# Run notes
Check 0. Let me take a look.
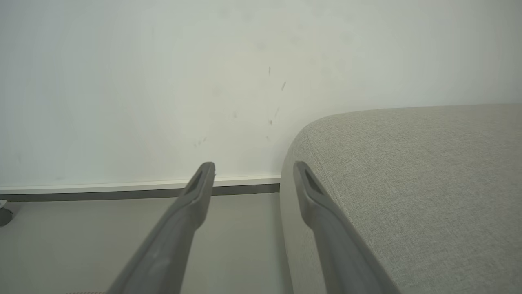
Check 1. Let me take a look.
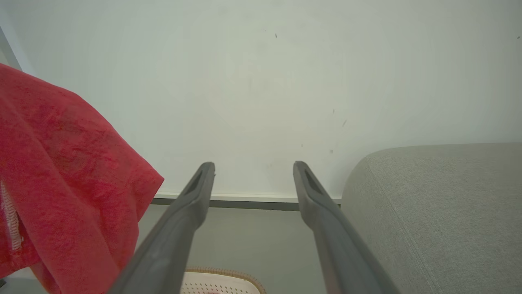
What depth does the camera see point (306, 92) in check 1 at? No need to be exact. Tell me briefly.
It's about 54 centimeters away.
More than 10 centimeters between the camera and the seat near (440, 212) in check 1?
Yes
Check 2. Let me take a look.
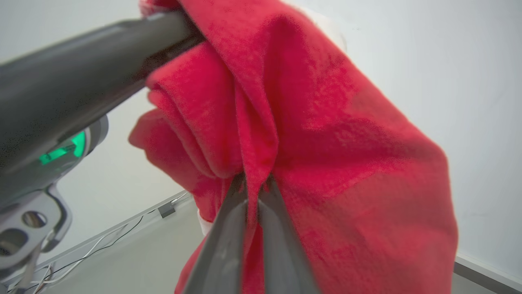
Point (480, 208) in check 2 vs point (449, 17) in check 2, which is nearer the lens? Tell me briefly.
Point (449, 17) in check 2, I think.
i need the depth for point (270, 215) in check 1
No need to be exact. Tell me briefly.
It's 75 centimeters away.
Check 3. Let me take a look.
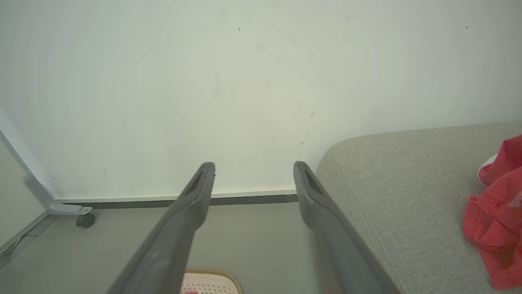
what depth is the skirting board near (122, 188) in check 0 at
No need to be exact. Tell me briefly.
About 60 centimeters.
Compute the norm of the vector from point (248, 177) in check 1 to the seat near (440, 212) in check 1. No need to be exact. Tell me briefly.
Roughly 54 centimeters in a straight line.
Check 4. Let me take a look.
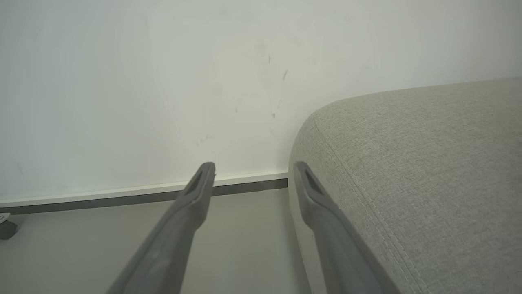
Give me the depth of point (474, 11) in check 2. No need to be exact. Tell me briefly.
It's about 31 centimeters away.
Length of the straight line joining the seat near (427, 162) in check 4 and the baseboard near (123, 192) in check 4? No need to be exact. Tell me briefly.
Roughly 71 centimeters.
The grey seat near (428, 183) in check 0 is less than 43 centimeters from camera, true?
Yes
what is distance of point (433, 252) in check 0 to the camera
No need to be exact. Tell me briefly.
Estimated at 14 centimeters.
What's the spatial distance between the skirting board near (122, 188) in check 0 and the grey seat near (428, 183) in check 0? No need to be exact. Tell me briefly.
I get 73 centimeters.
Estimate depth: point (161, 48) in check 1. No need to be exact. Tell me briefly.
About 56 centimeters.
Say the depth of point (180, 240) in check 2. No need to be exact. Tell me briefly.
74 centimeters or so.
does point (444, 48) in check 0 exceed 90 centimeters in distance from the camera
No
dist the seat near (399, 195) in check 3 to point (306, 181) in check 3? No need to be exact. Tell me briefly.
They're about 27 centimeters apart.
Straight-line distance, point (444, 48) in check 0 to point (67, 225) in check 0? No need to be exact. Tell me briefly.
The distance is about 108 centimeters.
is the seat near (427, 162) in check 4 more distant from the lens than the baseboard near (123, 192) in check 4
No
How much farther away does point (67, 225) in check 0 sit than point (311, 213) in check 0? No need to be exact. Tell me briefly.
I'd say 48 centimeters.
